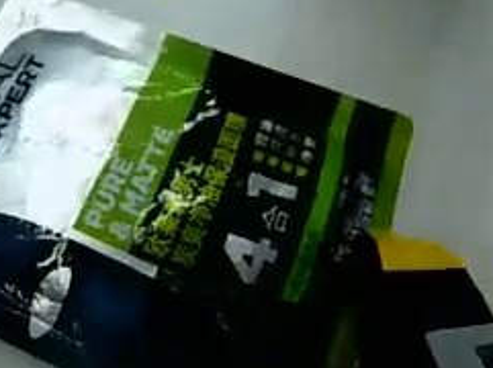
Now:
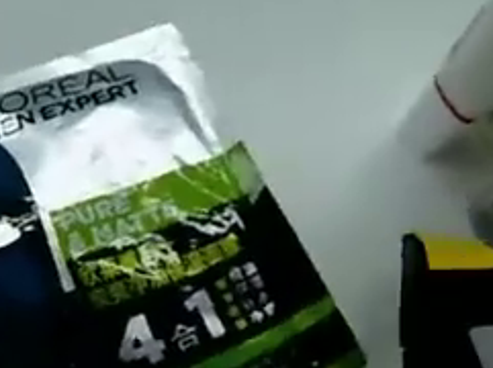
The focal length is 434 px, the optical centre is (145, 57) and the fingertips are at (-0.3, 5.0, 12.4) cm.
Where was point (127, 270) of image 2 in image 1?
[182, 212]
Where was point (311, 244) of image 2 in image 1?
[286, 67]
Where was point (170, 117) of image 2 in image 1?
[91, 61]
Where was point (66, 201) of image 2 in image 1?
[76, 204]
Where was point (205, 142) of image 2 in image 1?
[136, 58]
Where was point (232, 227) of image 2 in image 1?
[221, 106]
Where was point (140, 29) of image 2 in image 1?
out of view
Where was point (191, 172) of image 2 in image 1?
[149, 91]
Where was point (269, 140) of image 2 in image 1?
[179, 14]
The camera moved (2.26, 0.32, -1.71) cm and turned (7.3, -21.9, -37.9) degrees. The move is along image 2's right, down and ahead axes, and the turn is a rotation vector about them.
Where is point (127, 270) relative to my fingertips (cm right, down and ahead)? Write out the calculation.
In image 1: (182, 212)
Lens distortion: large, but it mostly cancels out here
Without the rotation = (182, 212) rotated by (-7.3, 21.9, 37.9) degrees = (216, 332)
Disparity in x = 216 − 127 = 89 px
Pixels from centre = 216 − 145 = 71 px
Depth = (focal length × move right − pixels from centre × move ahead) ÷ disparity = (434 × 2.26 − 71 × (-1.71)) ÷ 89 = (980.84 − (-121.41)) ÷ 89 = 1102.25 ÷ 89 = 12.4 cm
Right of the camera ≈ -0.6 cm
Down from the camera ≈ 6.6 cm
Offset = (right, down, depth) − fingertips = (-0.6, 6.6, 12.4) − (-0.3, 5.0, 12.4) = (-0.3, 1.6, 0.0) cm
If I closed now, would that point be between the fingertips? maybe
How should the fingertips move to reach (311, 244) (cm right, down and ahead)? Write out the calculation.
In image 1: (286, 67)
Lens distortion: too large to triangulate
Estimated depth ≈ 13.5 cm
Right of the camera ≈ 5.8 cm
Down from the camera ≈ 6.6 cm
Offset = (right, down, depth) − fingertips = (5.8, 6.6, 13.5) − (-0.3, 5.0, 12.4) = (6.1, 1.6, 1.1) cm
If I closed now, would that point be between the fingertips? no
